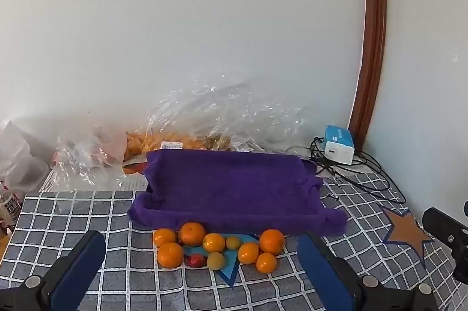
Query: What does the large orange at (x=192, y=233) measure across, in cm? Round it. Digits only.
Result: 4
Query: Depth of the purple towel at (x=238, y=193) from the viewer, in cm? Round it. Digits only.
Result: 46
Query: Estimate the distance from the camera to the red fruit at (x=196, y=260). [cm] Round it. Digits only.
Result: 31
